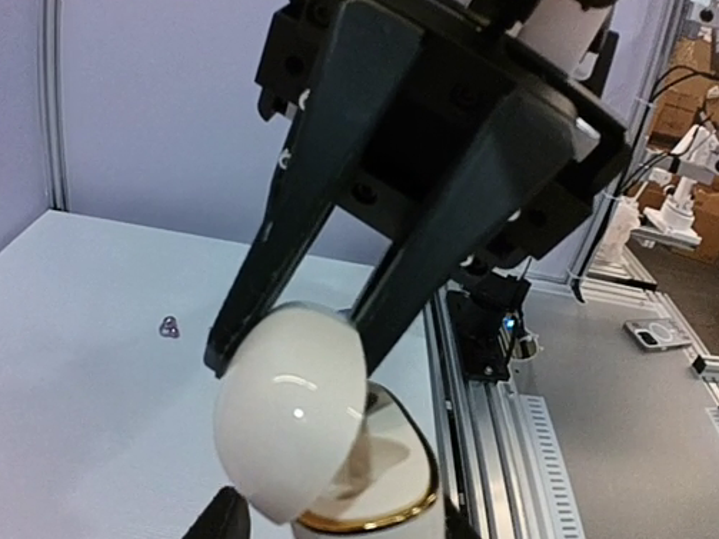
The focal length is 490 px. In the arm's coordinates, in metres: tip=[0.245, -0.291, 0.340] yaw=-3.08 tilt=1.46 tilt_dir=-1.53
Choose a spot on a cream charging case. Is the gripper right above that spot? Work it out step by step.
Cream charging case: pixel (322, 449)
Spot straight below the gripper: (330, 510)
Offset right in the picture ≈ -0.008 m
Offset up in the picture ≈ -0.013 m (measured in the arm's xy plane; from this camera angle, the point appears above the landing spot)
Picture right, in the arm's axes = (cos(yaw), sin(yaw)) = (cos(-3.08), sin(-3.08)) = (-0.998, -0.062)
Picture up, in the arm's axes = (-sin(yaw), cos(yaw)) = (0.062, -0.998)
Move = offset right × picture right + offset up × picture up = -0.008 × (-0.998, -0.062) + (-0.013) × (0.062, -0.998) = (0.007, 0.013) m
Goal = tip + move = (0.245, -0.291) + (0.007, 0.013) = (0.252, -0.278) m
Distance to move = √(0.007² + 0.013²) = 0.015 m
Lined up (within 0.02 m)? 0.015 < 0.02, so yes
